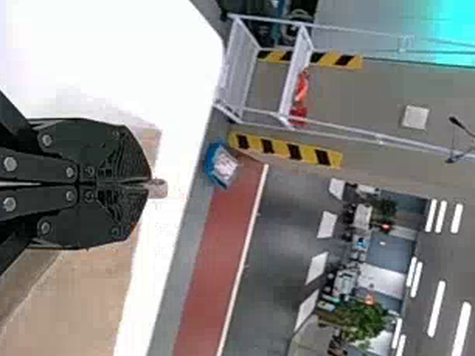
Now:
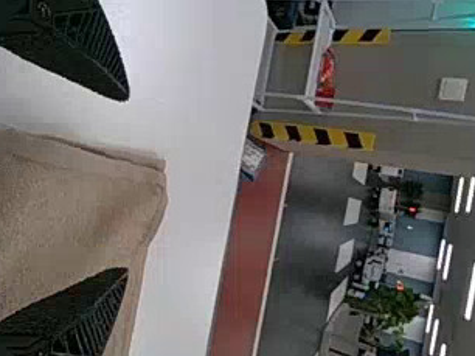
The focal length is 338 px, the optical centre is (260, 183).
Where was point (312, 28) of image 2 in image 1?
[291, 49]
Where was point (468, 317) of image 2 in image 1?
[431, 334]
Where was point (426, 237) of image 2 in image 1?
[398, 253]
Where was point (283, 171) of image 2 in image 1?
[257, 182]
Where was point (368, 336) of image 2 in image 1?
[337, 349]
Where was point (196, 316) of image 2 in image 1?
[142, 306]
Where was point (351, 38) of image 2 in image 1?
[327, 61]
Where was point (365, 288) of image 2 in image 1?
[335, 300]
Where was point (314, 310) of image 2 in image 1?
[282, 320]
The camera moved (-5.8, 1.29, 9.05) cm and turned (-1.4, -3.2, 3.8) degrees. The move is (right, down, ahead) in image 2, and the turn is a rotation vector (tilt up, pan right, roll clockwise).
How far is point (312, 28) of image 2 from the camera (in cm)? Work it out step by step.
Match in image 1: (291, 49)
Lens distortion: small
Corrected for the turn = (291, 49) rotated by (1.4, 3.2, -3.8) degrees = (301, 36)
Parallax in x = 301 - 312 = -11 px
Pixels from centre = 301 - 260 = 41 px
Depth = (focal length * move right - pixels from centre * move ahead) / parallax = (338 * (-5.8) - 41 * 9.05) / (-11) = (-1960.4 - 371.05) / (-11) = -2331.45 / (-11) = 211.9 cm
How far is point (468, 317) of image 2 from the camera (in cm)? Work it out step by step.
Match in image 1: (431, 334)
Lens distortion: small
Corrected for the turn = (431, 334) rotated by (1.4, 3.2, -3.8) degrees = (463, 316)
Parallax in x = 463 - 468 = -5 px, too small to triangulate
Estimated depth ~ 714.3 cm
